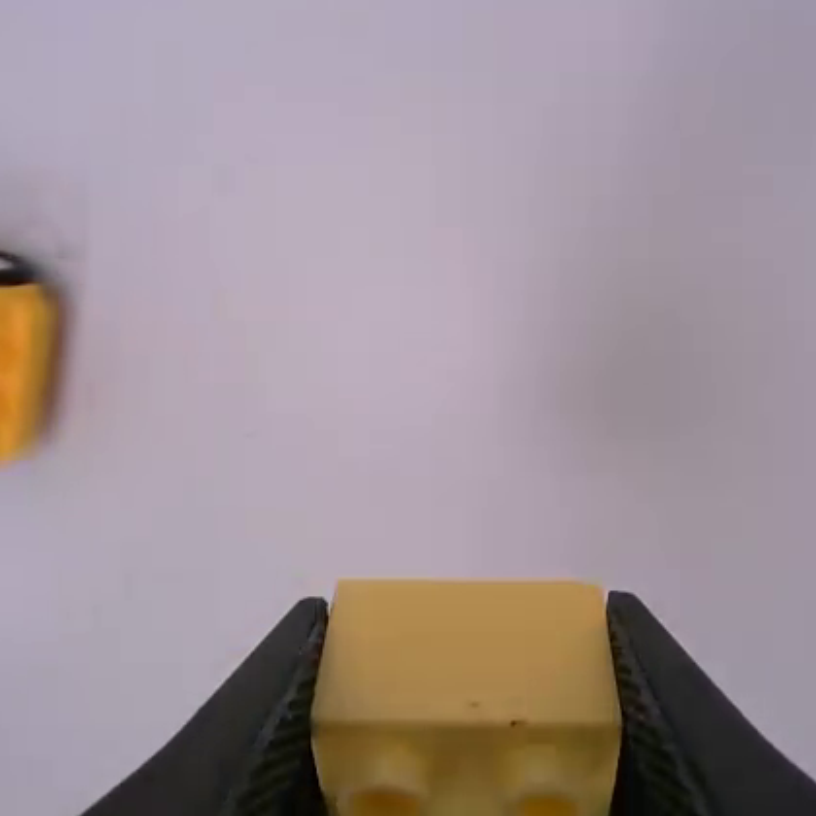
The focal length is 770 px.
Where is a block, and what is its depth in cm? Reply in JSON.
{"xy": [469, 696], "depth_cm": 7.6}
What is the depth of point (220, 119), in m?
0.201
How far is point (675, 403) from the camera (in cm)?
19.2
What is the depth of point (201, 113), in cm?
20.2
